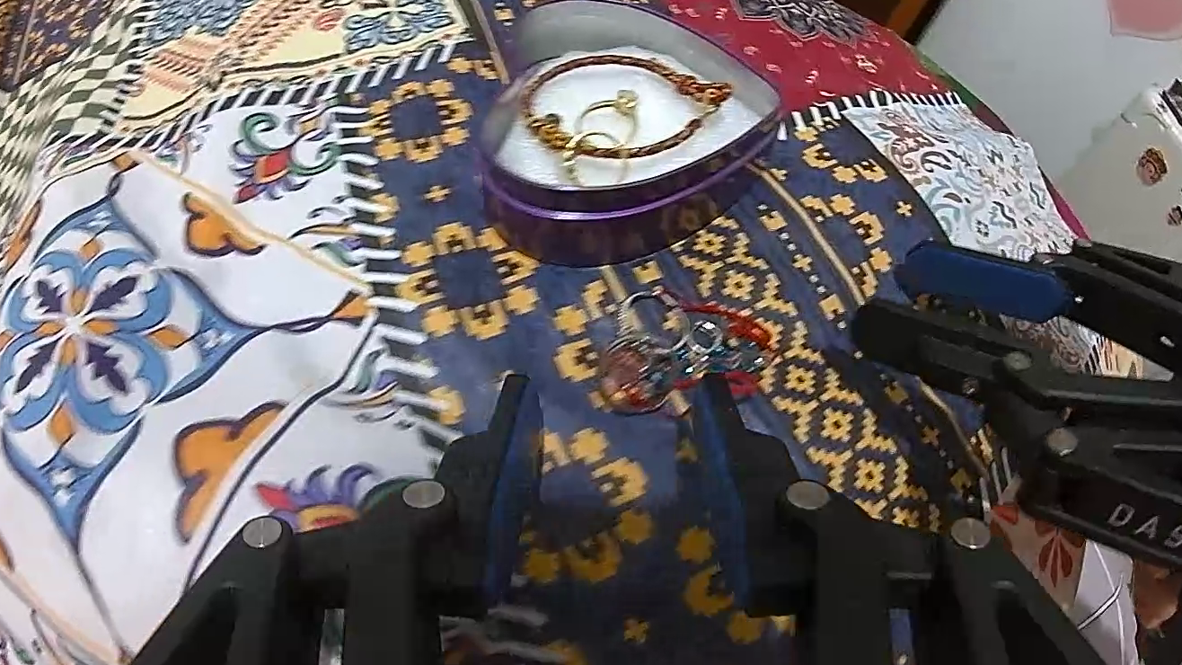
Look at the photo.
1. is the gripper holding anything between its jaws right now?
No, the jaws are open with nothing gripped between them.
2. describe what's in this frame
An open black gripper with blue pads faces a small pile of jewelry on a patterned patchwork cloth, with an open purple tin holding more jewelry behind it.
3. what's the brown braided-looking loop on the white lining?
A bangle or bracelet
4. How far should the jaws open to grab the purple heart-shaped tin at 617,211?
8.4 cm.
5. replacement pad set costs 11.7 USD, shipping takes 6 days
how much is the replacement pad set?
11.7 USD
